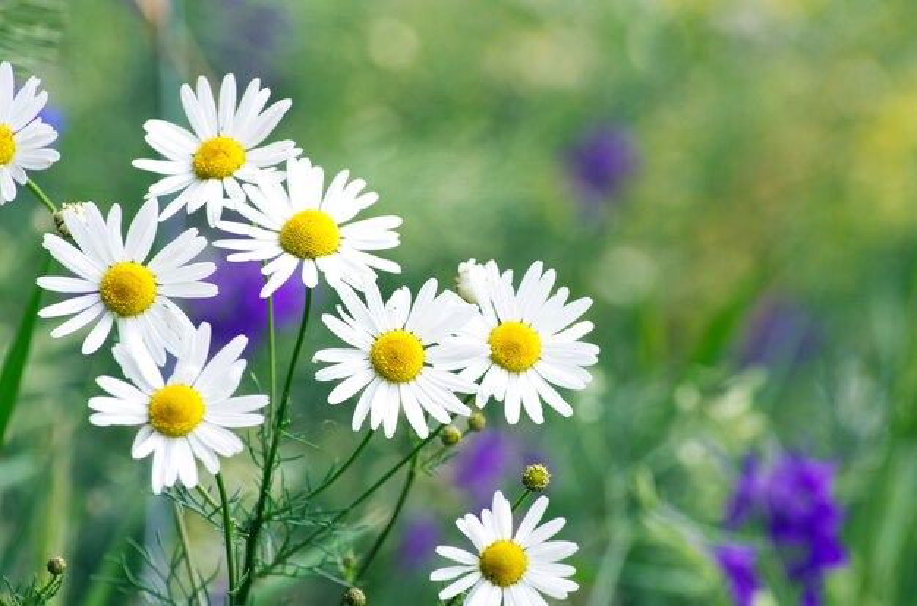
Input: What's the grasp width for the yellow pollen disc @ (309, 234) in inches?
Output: 0.5 inches
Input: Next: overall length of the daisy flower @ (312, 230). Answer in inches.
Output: 1.5 inches
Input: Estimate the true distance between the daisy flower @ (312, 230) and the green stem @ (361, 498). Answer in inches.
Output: 2.3 inches
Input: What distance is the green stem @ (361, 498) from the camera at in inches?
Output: 14.0 inches
